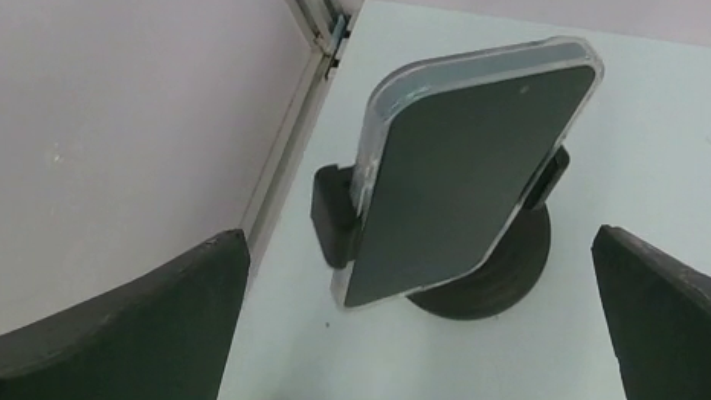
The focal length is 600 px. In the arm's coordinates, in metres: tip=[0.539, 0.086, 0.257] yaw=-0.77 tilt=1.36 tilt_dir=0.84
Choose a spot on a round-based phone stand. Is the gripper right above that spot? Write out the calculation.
Round-based phone stand: pixel (499, 283)
Where the gripper would land: (494, 363)
Error right in the image ~ 0.007 m
Error up in the image ~ 0.046 m
Image right, in the arm's axes = (cos(yaw), sin(yaw)) = (cos(-0.77), sin(-0.77)) = (0.718, -0.696)
Image up, in the arm's axes = (-sin(yaw), cos(yaw)) = (0.696, 0.718)
Move = error right * image right + error up * image up = 0.007 * (0.718, -0.696) + 0.046 * (0.696, 0.718) = (0.037, 0.028) m
Goal = tip + move = (0.539, 0.086) + (0.037, 0.028) = (0.576, 0.114) m
Distance to move = sqrt(0.037**2 + 0.028**2) = 0.046 m
Lined up (within 0.02 m)? 0.046 >= 0.02, so no
